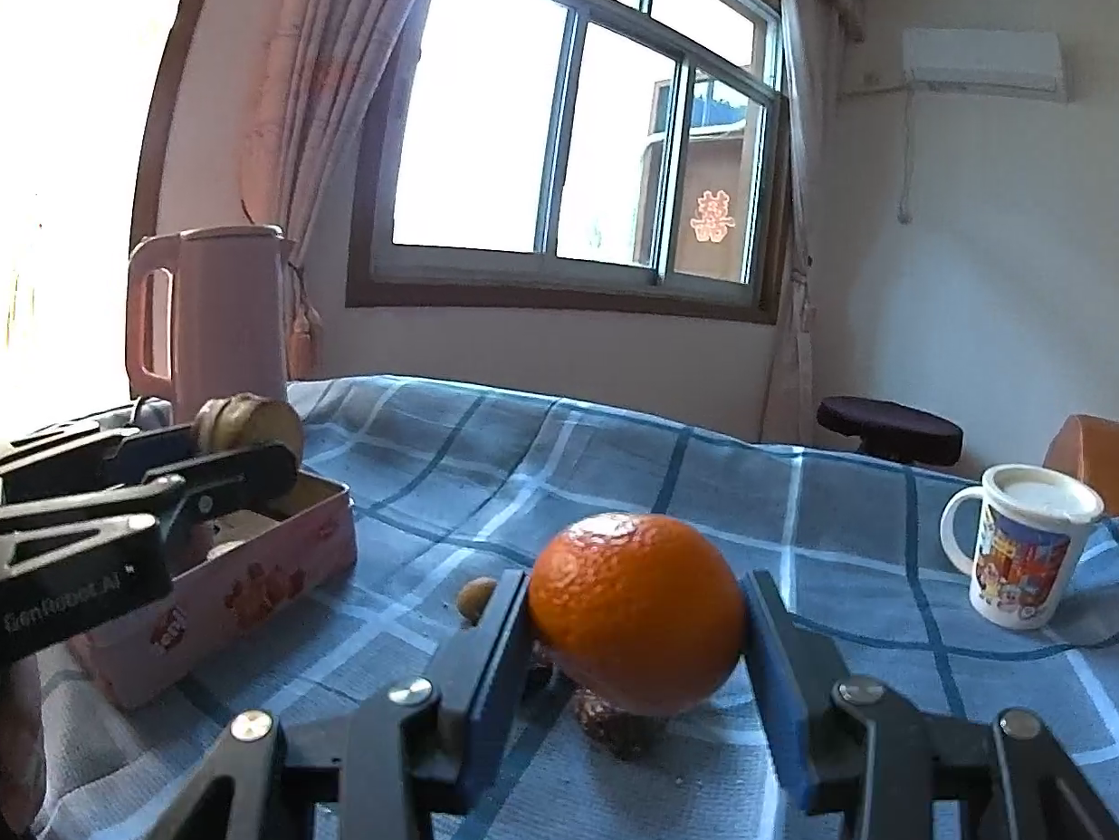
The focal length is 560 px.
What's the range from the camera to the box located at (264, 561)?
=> 0.242 m
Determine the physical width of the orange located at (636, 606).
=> 0.037 m
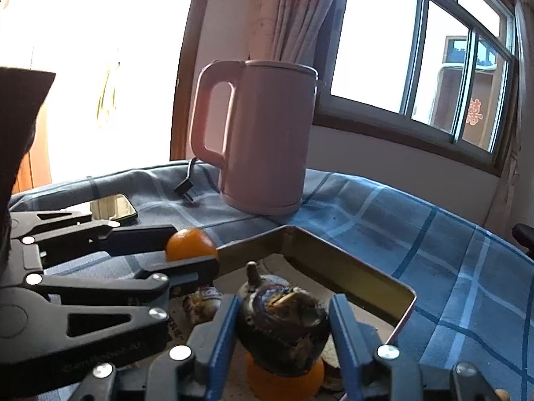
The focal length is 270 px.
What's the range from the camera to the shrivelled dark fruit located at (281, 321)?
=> 0.103 m
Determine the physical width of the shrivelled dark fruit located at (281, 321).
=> 0.038 m
